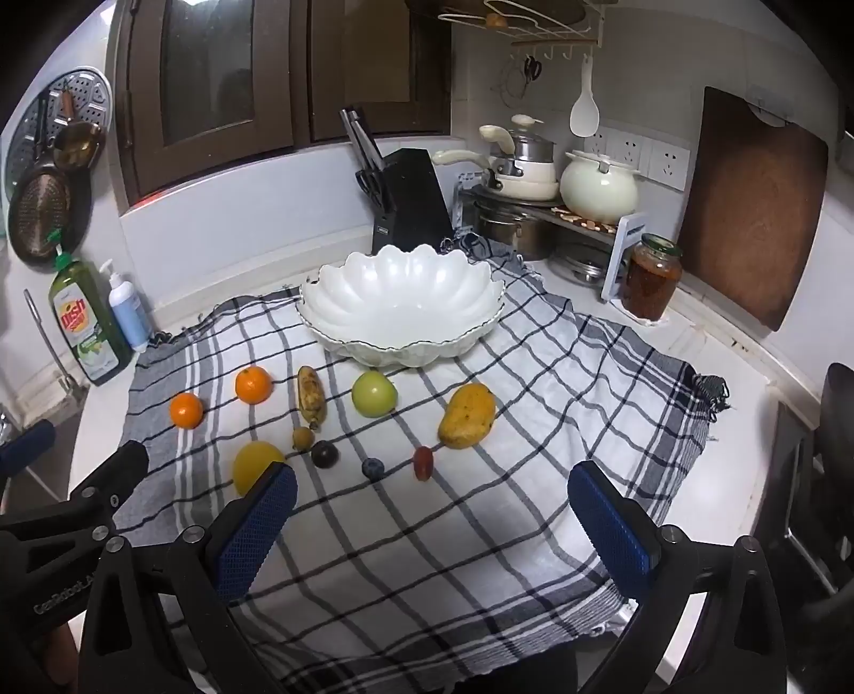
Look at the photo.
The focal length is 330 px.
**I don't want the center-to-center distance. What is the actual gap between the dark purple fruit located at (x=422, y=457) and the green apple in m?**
0.054 m

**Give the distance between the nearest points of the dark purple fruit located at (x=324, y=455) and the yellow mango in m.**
0.099 m

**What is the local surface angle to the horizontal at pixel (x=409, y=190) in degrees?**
88 degrees

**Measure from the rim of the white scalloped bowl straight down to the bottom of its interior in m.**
0.064 m

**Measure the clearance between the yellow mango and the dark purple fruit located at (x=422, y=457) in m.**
0.015 m

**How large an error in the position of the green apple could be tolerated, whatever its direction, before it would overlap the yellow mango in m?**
0.052 m

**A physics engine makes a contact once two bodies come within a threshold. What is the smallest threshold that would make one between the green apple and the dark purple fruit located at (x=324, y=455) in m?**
0.049 m

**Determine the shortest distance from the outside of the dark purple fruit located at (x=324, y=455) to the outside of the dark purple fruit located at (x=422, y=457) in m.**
0.074 m

